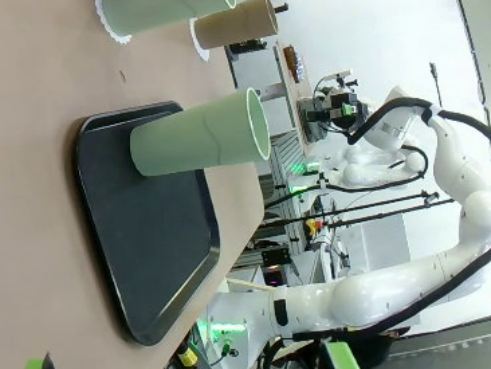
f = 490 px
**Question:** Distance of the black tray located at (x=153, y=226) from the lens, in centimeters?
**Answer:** ~61.2 centimeters.

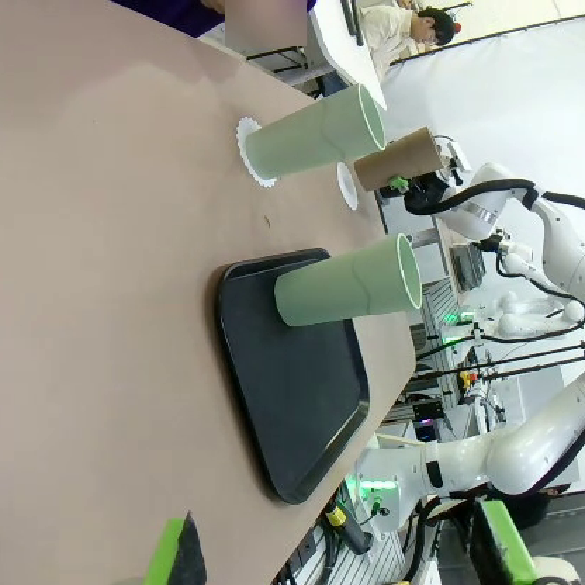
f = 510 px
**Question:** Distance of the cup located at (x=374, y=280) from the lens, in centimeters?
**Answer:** ~53.6 centimeters.

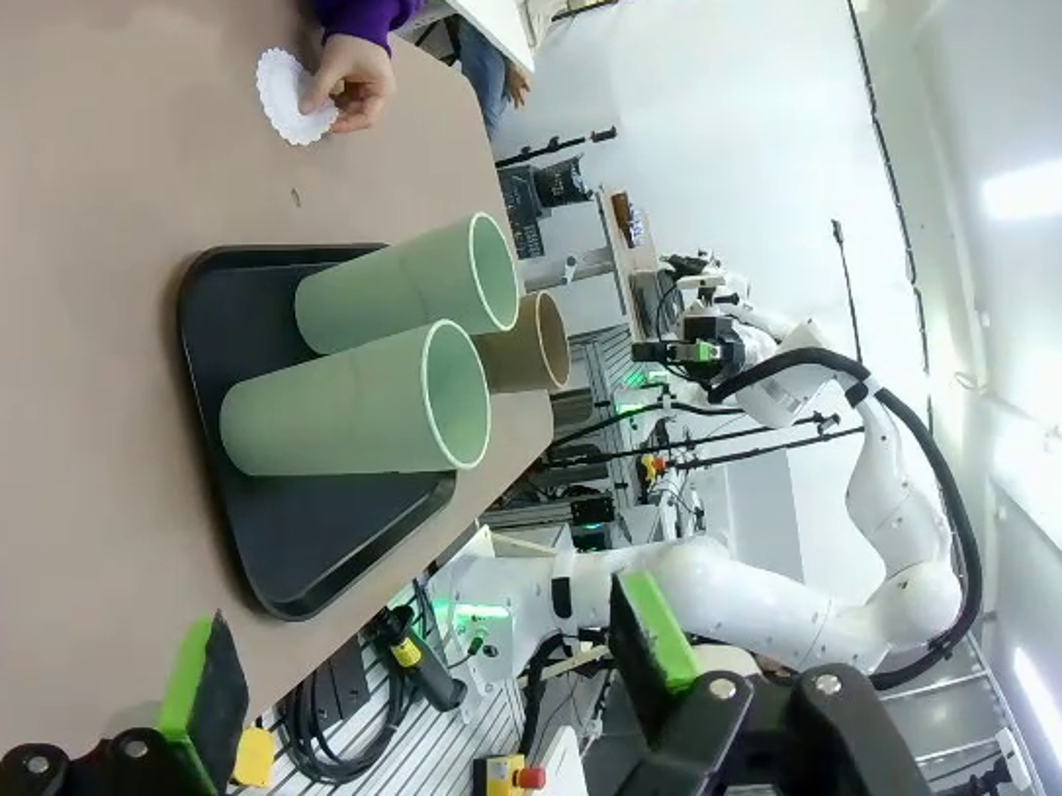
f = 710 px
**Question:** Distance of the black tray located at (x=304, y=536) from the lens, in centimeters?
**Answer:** ~48.9 centimeters.

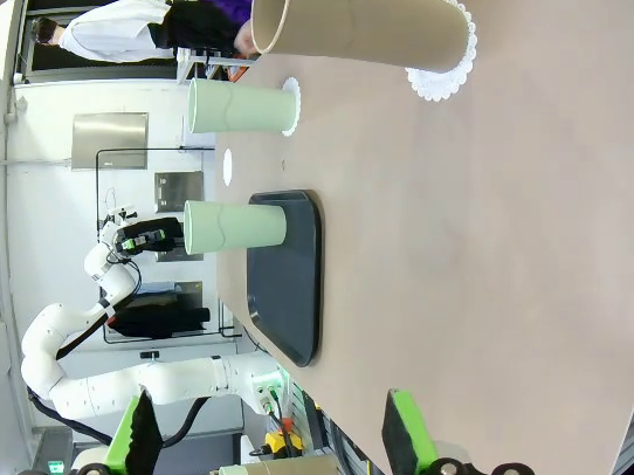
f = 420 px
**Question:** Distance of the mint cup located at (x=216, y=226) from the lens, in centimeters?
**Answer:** ~64.0 centimeters.

